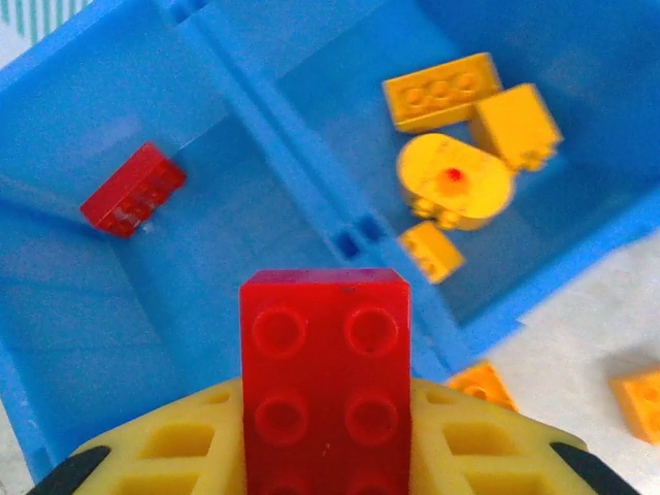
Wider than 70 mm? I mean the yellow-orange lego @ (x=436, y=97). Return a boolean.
false
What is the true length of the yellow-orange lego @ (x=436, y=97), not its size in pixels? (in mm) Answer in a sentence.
A ruler laid along the yellow-orange lego @ (x=436, y=97) would read about 67 mm.
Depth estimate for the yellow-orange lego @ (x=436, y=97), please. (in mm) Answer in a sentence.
The distance between the lens and the yellow-orange lego @ (x=436, y=97) is 252 mm.
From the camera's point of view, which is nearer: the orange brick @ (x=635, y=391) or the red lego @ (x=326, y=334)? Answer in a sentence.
In the depth comparison of the orange brick @ (x=635, y=391) and the red lego @ (x=326, y=334), the closer one is the red lego.
